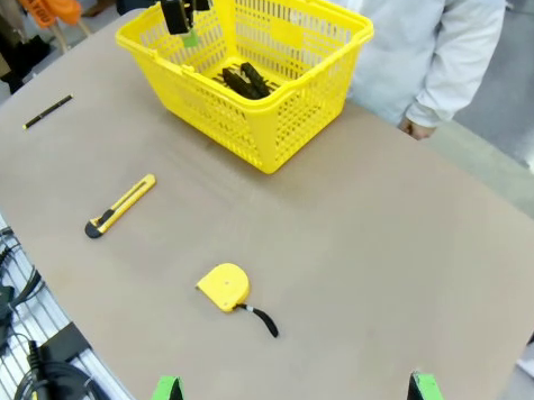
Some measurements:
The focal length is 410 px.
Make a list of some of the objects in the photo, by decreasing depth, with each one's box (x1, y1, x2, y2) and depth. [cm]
black object in basket: [223, 62, 270, 100], 68.4 cm
yellow utility knife: [85, 174, 156, 238], 59.9 cm

